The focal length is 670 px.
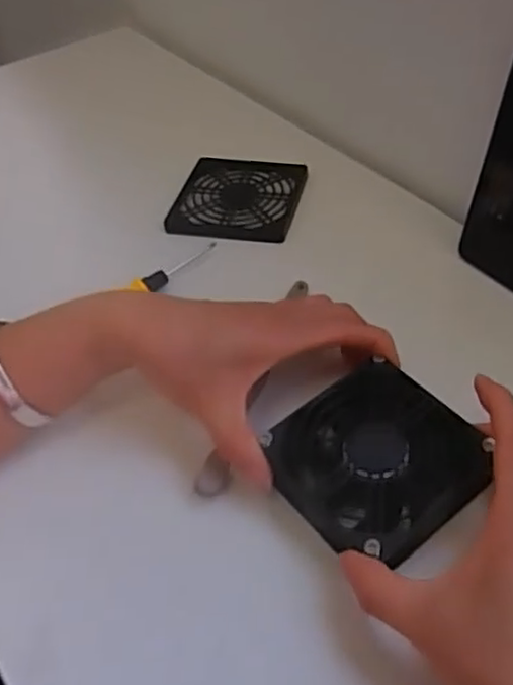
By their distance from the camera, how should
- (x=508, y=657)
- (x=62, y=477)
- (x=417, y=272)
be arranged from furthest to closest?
1. (x=417, y=272)
2. (x=62, y=477)
3. (x=508, y=657)

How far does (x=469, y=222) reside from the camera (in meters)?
0.460

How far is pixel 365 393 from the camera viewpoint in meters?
0.373

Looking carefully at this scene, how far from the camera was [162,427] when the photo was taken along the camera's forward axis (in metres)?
0.411

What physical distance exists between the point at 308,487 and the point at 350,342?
0.084 m

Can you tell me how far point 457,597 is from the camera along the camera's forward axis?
26.4cm

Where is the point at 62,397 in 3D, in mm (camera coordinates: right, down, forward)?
(-106, 30, 392)

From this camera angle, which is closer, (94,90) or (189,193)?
(189,193)

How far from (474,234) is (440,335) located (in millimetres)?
76

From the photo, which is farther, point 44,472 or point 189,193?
point 189,193

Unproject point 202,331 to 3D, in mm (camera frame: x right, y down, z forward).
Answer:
(-28, -6, 373)

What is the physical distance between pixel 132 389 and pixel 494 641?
25.6 centimetres

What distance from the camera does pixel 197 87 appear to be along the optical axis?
0.723m

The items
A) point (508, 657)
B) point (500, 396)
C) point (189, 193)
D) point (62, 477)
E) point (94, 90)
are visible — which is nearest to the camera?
point (508, 657)

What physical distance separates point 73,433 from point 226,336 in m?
0.112

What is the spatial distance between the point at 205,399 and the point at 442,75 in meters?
0.543

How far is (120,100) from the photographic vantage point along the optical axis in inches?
29.34

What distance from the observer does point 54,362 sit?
0.383 m

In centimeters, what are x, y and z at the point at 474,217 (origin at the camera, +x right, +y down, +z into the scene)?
(15.3, -8.8, 45.4)

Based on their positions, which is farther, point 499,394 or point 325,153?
point 325,153

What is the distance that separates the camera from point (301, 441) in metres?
0.362

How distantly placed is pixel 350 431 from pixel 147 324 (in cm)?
12.4

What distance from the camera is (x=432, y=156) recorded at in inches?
32.22
